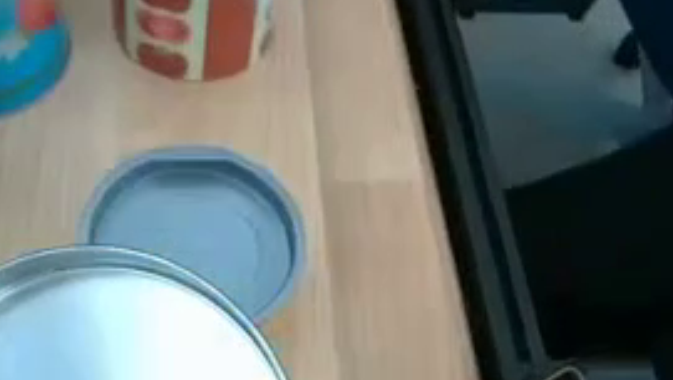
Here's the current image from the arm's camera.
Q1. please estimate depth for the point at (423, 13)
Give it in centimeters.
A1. It's about 41.0 cm away.

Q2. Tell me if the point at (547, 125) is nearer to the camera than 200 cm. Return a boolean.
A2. true

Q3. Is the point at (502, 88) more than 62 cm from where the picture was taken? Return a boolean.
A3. true

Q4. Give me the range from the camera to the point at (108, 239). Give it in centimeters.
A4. Approximately 22.5 cm.

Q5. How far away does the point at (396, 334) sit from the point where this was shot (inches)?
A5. The depth is 12.5 in.

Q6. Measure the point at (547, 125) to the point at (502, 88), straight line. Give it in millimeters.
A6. Around 99 mm.

